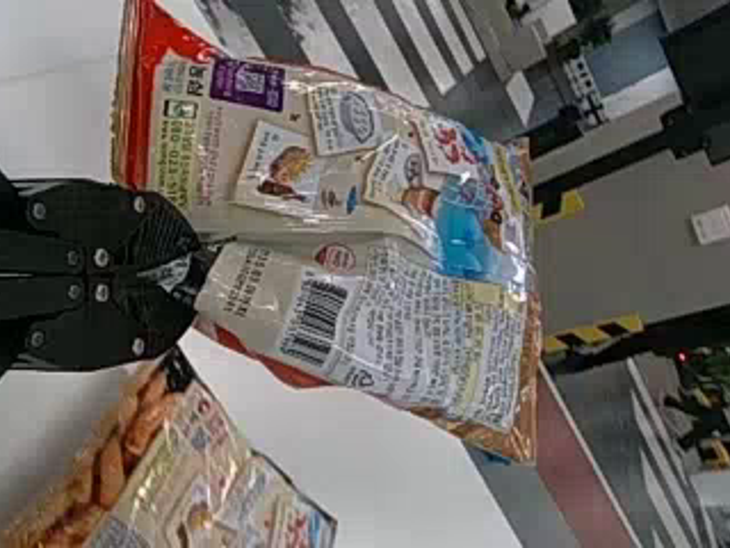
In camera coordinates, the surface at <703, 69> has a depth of one hundred eleven centimetres.
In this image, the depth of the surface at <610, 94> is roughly one thousand two hundred thirty-three centimetres.
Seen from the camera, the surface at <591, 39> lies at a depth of one thousand one hundred ninety-seven centimetres.
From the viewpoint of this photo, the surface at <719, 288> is one hundred ninety-six centimetres away.
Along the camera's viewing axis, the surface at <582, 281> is two hundred twelve centimetres out.
